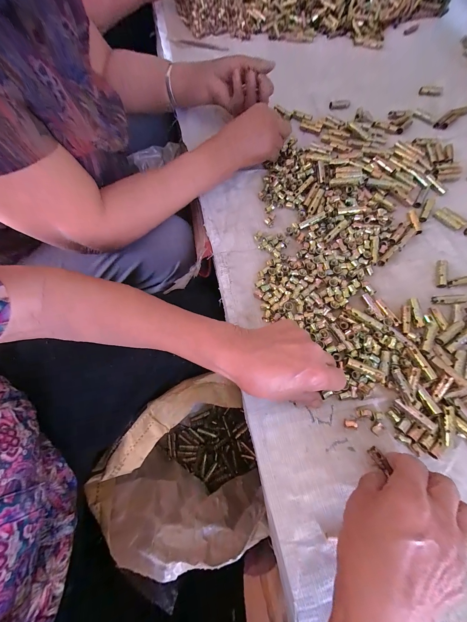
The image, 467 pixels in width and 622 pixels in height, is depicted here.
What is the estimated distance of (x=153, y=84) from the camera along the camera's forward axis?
0.50 meters

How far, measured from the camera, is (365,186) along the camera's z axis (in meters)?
0.38

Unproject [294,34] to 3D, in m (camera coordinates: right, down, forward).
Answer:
(0.165, -0.755, 0.647)

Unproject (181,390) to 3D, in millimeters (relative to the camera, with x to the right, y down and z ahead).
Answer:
(-72, 110, 327)

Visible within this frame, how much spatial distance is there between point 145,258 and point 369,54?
2.479 ft

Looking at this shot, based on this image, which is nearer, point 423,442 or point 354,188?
point 423,442

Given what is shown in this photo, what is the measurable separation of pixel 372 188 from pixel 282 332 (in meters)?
0.31

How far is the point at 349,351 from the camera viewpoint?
0.30m

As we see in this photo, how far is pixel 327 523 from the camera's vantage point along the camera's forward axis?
0.23 meters

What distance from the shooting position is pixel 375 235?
362 millimetres

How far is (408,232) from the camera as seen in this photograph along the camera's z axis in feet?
1.19

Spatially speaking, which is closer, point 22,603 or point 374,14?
point 22,603

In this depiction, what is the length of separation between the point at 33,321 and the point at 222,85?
526mm

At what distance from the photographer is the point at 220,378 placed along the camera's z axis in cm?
34.7

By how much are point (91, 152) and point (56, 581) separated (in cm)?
51.8

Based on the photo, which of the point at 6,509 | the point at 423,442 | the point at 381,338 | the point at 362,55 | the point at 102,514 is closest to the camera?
the point at 6,509

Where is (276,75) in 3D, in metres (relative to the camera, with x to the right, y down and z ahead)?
(0.094, -0.519, 0.524)

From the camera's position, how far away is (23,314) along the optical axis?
23.3 centimetres

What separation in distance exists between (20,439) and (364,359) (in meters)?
0.37

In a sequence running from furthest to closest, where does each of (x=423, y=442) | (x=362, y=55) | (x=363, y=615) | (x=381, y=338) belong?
1. (x=362, y=55)
2. (x=381, y=338)
3. (x=423, y=442)
4. (x=363, y=615)

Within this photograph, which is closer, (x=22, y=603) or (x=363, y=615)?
(x=363, y=615)

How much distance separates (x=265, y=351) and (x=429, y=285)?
273 millimetres

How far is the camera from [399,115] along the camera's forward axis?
1.509 feet
